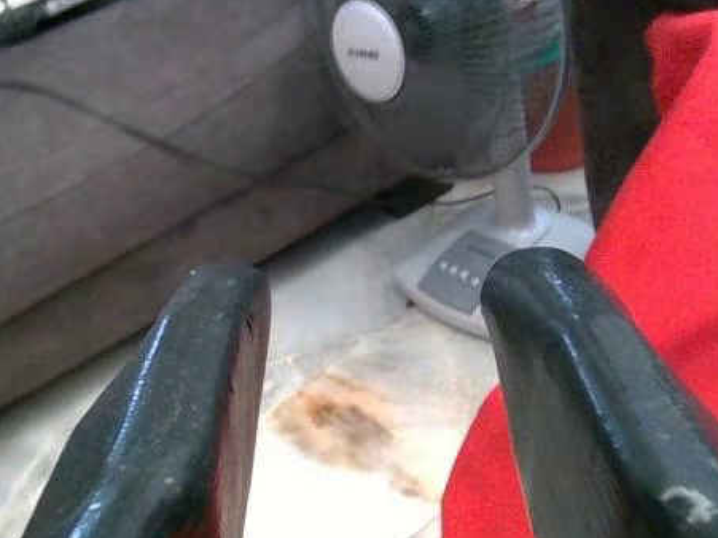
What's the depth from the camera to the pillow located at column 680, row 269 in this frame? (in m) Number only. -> 0.338
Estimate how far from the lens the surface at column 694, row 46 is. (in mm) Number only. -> 370
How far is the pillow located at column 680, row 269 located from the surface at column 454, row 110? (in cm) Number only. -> 34.3
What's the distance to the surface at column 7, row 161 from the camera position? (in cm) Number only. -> 69.1
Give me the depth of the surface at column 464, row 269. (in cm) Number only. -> 86.1
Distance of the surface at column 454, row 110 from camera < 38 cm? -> Nope.
